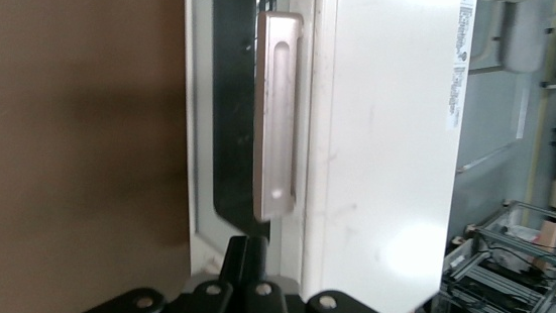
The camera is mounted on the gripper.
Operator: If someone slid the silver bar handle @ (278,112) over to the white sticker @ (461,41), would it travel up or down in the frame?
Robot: up
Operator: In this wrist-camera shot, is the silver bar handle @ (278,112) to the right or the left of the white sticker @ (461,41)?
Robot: left
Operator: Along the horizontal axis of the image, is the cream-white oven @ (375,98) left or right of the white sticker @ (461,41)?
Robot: left
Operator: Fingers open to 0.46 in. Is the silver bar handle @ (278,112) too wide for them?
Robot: yep
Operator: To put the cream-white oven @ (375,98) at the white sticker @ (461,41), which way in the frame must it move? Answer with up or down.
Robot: up
